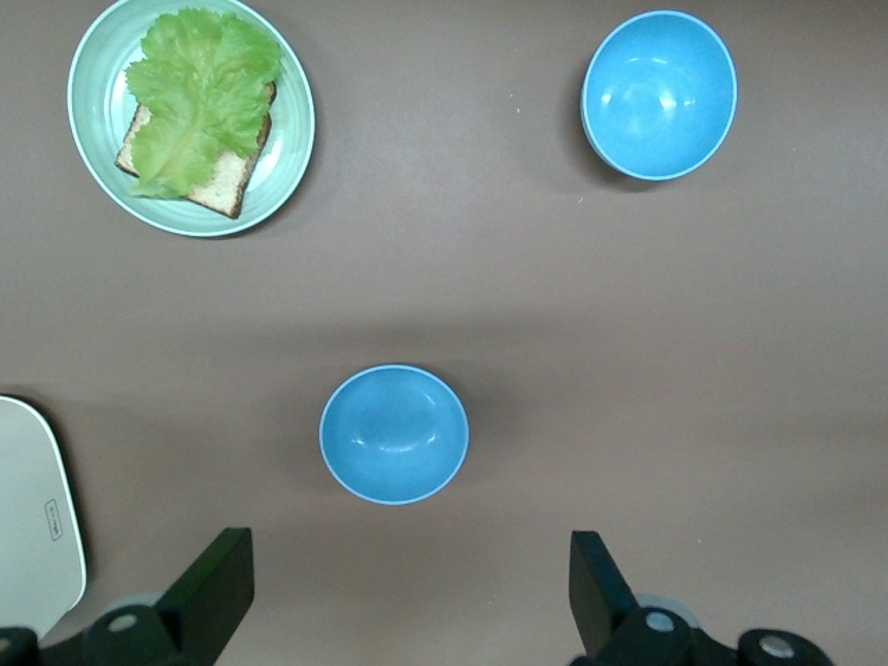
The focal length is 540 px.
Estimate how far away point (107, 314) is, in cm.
50.2
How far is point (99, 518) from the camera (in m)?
0.540
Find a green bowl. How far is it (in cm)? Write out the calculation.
Location: (100, 100)
Opposite edges: (70, 118), (314, 118)
Apparent span = 314 - 70 = 244 px
Real span ≈ 20.1 cm
Depth = focal length · real span / apparent span = 540 · 20.1 / 244 = 44.5 cm
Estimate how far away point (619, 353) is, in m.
0.547
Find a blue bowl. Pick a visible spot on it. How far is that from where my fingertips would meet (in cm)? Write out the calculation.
Where the fingertips would meet: at (414, 542), depth ≈ 16.4 cm
Blue bowl: at (658, 103), depth ≈ 49.5 cm
Ahead = object depth - fingertip depth = 49.5 - 16.4 = 33.1 cm
Right of the fingertips ≈ 20.5 cm
Down from the fingertips ≈ -28.1 cm
Total distance = √(ahead² + right² + down²) = √(33.1² + 20.5² + (-28.1)²) = 48.0 cm
